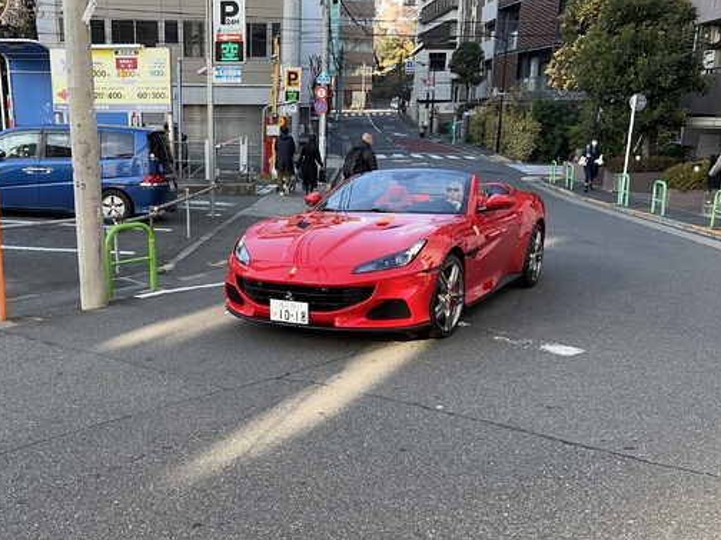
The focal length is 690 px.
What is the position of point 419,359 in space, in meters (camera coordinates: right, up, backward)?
(0.45, -0.68, -5.27)

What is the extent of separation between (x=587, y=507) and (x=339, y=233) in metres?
3.08

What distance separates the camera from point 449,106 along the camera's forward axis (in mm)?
73971

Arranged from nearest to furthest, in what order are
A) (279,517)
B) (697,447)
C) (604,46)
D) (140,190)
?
(279,517) → (697,447) → (140,190) → (604,46)

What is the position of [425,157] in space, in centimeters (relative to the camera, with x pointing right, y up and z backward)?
(385, 667, -4098)

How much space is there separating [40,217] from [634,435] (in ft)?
38.6

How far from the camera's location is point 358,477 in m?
3.44

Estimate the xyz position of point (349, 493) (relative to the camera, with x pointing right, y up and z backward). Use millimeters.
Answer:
(-53, -1066, -3294)

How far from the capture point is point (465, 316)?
260 inches

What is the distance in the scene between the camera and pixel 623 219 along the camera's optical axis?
1599 cm

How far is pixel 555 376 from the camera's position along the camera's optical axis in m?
5.00

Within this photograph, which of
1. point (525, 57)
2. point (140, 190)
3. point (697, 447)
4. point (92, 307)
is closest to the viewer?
point (697, 447)

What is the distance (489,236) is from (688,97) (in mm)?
19854

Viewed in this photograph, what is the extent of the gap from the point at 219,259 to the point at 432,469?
6783 millimetres

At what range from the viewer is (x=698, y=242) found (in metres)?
12.4

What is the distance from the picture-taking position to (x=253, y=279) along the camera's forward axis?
544 centimetres

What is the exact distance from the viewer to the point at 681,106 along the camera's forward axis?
74.9ft

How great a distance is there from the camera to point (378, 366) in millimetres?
5086

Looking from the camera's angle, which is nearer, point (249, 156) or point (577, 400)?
point (577, 400)

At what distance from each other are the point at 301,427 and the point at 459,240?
2529mm

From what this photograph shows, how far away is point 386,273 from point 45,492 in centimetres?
285

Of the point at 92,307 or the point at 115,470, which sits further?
the point at 92,307

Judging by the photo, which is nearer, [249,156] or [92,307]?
[92,307]
